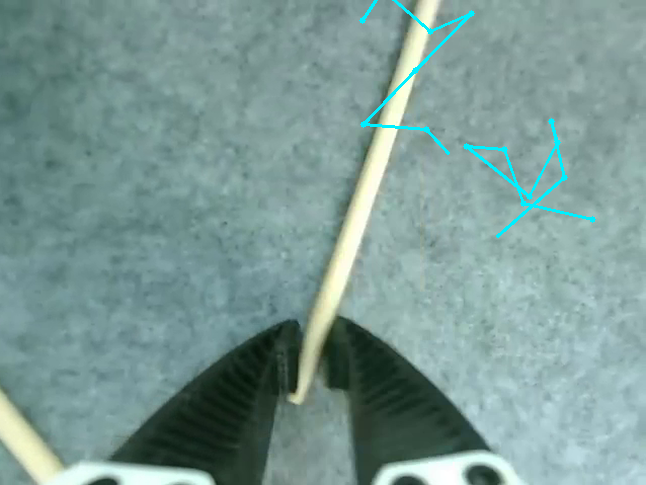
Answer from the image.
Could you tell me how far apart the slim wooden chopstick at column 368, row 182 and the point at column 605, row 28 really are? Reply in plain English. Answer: ~9.9 cm
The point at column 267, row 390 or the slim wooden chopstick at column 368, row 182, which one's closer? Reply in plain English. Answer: Pretty sure it's the point at column 267, row 390.
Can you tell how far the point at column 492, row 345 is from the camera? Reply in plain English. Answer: Estimated at 15.3 cm.
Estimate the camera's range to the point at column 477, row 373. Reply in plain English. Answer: Approximately 15.2 cm.
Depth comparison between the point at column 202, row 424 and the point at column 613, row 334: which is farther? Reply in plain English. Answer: The farther one is the point at column 613, row 334.
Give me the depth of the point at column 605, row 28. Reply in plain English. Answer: Looks like 15.3 cm.
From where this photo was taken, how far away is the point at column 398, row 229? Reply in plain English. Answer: 14.7 cm from the camera.
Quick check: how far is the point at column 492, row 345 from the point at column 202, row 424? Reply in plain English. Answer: The distance is about 10.3 cm.
